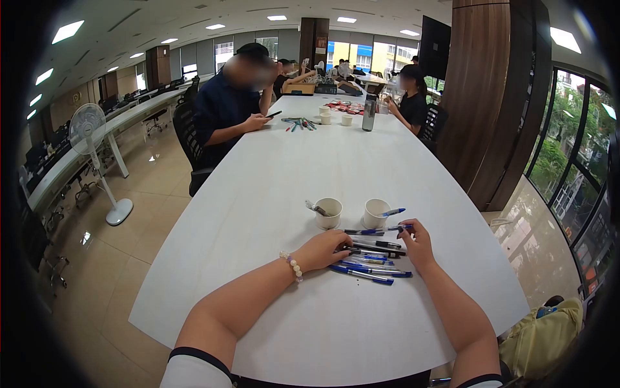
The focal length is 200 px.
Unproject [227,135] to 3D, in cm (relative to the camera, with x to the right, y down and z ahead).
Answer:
(-47.9, -23.2, 93.0)

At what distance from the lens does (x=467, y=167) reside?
1309mm

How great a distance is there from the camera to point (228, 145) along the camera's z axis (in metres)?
1.191

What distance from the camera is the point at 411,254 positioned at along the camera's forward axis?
1.219ft

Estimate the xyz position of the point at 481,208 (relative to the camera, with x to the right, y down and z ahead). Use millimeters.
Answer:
(1568, 277, 1440)

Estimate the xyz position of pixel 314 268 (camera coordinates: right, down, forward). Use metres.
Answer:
(-0.010, 0.176, 0.368)

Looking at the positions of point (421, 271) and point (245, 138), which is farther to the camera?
point (245, 138)

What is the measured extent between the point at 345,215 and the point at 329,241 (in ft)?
0.528

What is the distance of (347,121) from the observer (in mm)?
1115

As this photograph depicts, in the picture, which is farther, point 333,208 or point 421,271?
point 333,208

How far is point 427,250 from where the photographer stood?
36.4cm

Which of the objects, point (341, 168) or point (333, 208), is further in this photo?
point (341, 168)

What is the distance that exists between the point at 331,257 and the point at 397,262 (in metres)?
0.156

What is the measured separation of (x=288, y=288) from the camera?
34.8cm

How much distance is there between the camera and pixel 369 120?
3.344 feet

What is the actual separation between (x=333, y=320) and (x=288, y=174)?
0.485m

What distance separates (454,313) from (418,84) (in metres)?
1.510

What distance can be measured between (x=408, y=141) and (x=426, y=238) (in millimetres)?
754

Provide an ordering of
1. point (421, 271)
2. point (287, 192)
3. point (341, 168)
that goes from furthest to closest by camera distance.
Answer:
point (341, 168) > point (287, 192) > point (421, 271)

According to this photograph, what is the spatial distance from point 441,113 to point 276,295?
188.2 cm

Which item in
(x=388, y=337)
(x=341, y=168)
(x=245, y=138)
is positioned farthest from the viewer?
(x=245, y=138)

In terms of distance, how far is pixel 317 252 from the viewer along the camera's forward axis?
0.363 m

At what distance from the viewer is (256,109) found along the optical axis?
114.6cm
